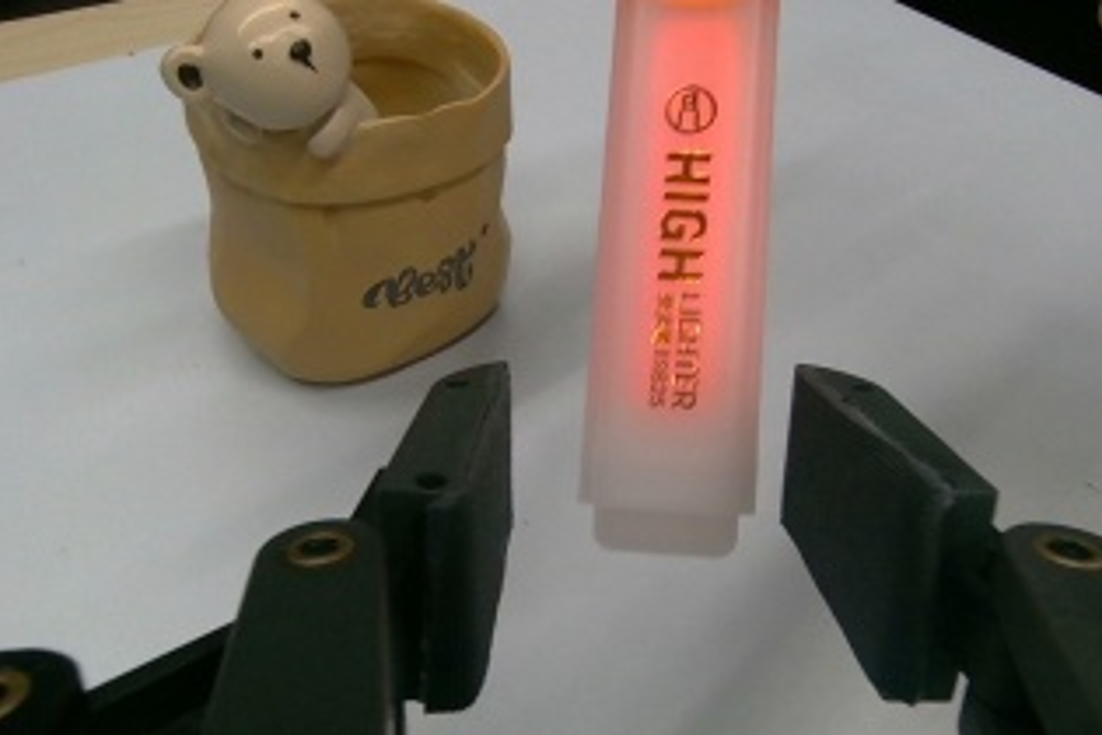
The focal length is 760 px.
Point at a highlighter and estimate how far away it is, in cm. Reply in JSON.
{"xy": [687, 155], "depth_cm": 9.3}
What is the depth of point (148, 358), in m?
0.213
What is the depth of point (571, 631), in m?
0.177
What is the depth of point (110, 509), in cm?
18.2
